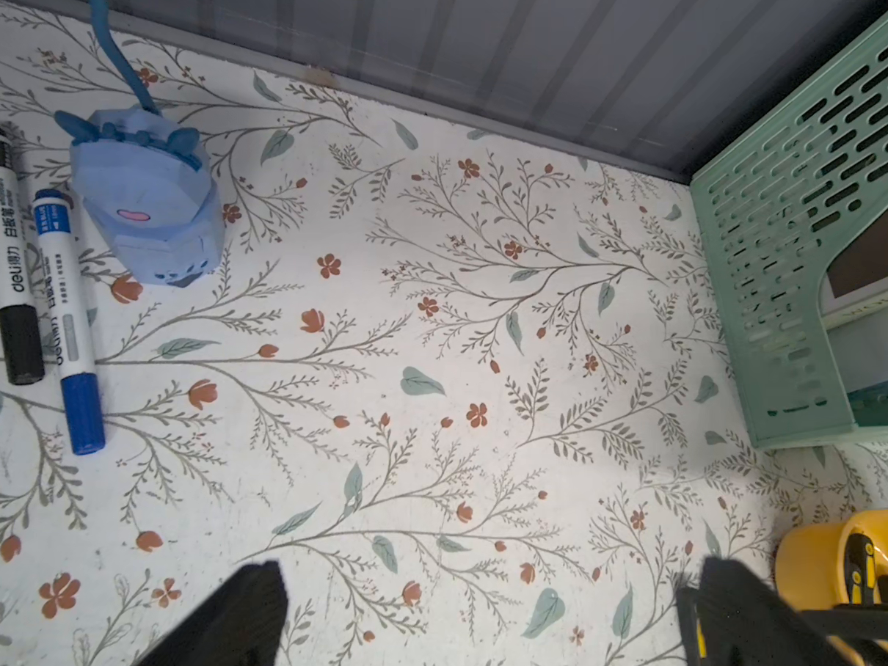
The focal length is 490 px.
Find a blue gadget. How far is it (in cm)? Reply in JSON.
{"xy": [139, 177], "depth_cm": 22.4}
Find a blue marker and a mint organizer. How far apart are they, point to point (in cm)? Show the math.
Blue marker: at (52, 205), depth ≈ 27.4 cm
Mint organizer: at (805, 180), depth ≈ 39.2 cm
Offset in the image plane ≈ 49.7 cm
Depth offset = 39.2 − 27.4 = 11.8 cm
Total distance = √(offset in the image plane² + depth offset²) = √(49.7² + 11.8²) = 51.1 cm
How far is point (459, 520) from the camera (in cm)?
31.2
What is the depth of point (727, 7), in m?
0.37
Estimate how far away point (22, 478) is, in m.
0.24
